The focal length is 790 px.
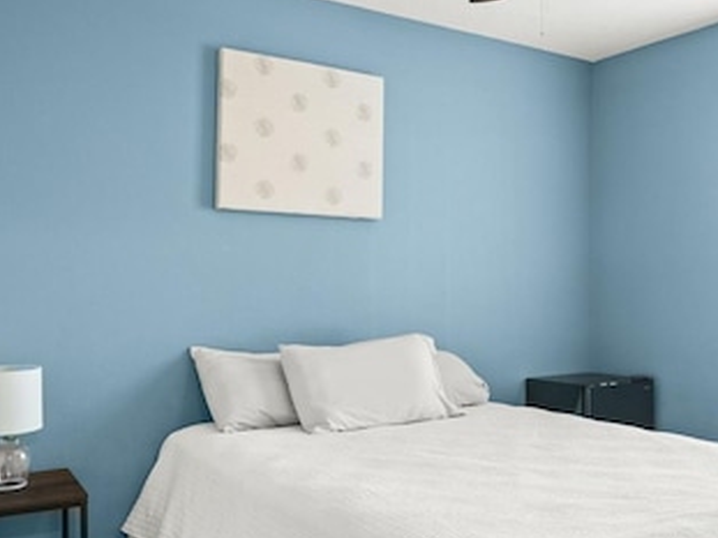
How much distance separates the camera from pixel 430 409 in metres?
3.27

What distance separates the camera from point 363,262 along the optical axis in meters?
3.78

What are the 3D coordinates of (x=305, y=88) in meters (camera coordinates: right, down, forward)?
(-0.23, -0.80, 3.60)

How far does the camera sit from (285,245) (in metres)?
3.59

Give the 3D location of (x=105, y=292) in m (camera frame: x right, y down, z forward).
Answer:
(-0.99, 0.10, 3.20)

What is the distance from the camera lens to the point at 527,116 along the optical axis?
14.4 ft

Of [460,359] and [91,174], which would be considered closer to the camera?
[91,174]

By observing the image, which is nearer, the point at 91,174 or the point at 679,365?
the point at 91,174

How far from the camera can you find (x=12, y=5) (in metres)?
3.09

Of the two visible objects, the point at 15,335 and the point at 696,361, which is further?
the point at 696,361

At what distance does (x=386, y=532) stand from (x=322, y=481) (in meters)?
0.48

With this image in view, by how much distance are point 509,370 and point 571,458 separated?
1.72m

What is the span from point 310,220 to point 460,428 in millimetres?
1202

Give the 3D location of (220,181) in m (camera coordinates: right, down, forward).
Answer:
(-0.58, -0.37, 3.42)

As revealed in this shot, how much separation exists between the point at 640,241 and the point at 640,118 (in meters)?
0.68

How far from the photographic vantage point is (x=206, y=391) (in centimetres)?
322

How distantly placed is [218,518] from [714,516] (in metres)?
1.48

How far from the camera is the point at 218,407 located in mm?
3150

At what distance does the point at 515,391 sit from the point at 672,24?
6.79 ft

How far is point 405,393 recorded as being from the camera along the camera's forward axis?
3.25 meters

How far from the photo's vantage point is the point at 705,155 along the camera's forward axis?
394 cm
